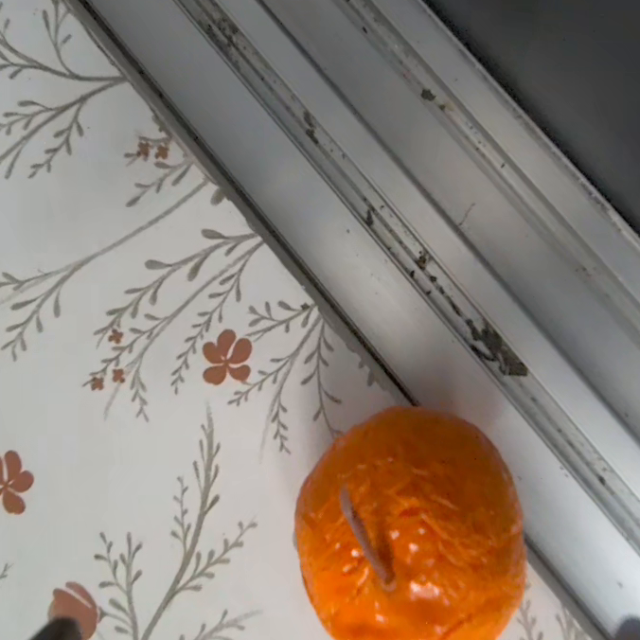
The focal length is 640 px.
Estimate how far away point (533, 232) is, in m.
0.20
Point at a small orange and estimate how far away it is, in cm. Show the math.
Pixel: (409, 532)
Edge pixels: (313, 605), (512, 485)
Size in pixels = √((512 − 313)² + (605 − 485)²) = 232 px
Physical size ≈ 4.8 cm
Distance = focal length × physical size / size in pixels = 640 × 4.8 / 232 = 13.2 cm
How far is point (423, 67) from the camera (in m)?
0.20
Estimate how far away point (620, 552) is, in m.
0.17
